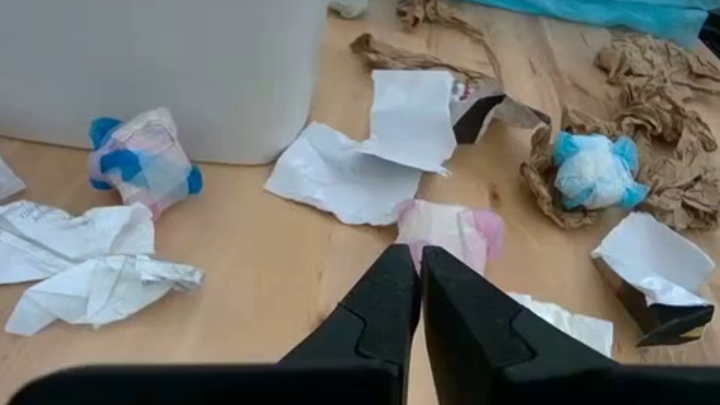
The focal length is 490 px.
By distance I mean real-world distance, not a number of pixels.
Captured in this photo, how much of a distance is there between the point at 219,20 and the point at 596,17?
0.517 metres

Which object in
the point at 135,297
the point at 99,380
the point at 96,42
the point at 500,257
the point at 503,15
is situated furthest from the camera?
the point at 503,15

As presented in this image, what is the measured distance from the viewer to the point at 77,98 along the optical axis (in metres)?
0.249

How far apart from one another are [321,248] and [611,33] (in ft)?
1.626

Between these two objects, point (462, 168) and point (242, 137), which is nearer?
point (242, 137)

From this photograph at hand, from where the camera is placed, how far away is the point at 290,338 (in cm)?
21.2

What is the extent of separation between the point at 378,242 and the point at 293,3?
12.6 cm

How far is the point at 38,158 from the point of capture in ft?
0.856

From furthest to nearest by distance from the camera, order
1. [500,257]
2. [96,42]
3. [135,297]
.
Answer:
[500,257] > [96,42] > [135,297]

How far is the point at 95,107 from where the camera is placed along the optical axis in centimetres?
25.4

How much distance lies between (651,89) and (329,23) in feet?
0.928

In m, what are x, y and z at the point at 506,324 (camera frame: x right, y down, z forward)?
(0.021, 0.017, 0.069)

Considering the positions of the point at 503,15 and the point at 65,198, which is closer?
the point at 65,198

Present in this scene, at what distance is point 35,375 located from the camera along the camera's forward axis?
0.604 ft

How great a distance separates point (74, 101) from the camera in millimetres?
251

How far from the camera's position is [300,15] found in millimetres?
234

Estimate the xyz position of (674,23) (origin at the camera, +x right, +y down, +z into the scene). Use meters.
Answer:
(0.388, -0.221, 0.574)

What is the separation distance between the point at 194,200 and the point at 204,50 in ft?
0.254

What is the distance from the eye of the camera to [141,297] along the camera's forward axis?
0.200m

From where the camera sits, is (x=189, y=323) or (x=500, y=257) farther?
(x=500, y=257)

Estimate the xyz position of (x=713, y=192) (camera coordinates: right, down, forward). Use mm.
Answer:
(242, -7, 321)

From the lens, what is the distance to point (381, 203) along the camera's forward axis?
0.274 m

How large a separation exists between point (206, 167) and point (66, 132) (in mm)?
75
